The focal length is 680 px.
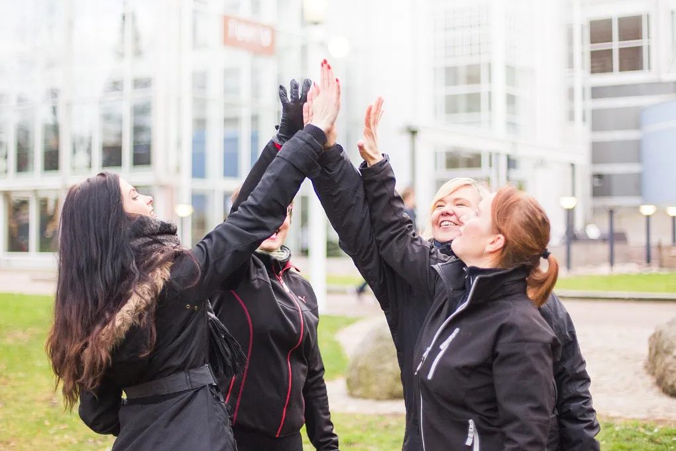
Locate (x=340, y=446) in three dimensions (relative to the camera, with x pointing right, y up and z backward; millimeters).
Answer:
(25, -1872, -5809)

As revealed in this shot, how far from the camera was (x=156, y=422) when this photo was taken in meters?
2.35

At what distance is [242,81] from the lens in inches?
1050

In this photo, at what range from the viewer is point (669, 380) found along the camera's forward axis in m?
6.99

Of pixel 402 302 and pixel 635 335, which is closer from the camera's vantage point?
pixel 402 302

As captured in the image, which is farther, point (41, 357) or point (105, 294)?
point (41, 357)

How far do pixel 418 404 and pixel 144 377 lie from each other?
99cm

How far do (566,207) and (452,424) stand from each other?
2204 cm

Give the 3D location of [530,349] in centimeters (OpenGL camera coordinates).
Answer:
(60, -39, -214)

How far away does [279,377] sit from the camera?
3.07m

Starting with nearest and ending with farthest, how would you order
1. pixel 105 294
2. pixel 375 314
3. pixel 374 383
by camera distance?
pixel 105 294
pixel 374 383
pixel 375 314

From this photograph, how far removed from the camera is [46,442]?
605 cm

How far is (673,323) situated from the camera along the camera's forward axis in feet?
23.8

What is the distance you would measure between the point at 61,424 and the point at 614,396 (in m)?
5.66

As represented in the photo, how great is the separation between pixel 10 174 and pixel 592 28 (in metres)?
24.3

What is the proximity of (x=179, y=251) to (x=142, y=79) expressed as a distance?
23.5 meters

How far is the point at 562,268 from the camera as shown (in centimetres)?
2247

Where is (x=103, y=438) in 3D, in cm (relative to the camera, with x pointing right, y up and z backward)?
(-212, -192, -617)

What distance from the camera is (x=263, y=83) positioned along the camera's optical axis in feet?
89.5

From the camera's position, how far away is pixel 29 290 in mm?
15609

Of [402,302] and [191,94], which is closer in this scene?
[402,302]

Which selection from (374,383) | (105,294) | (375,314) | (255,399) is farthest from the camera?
(375,314)

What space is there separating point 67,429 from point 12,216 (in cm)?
2100
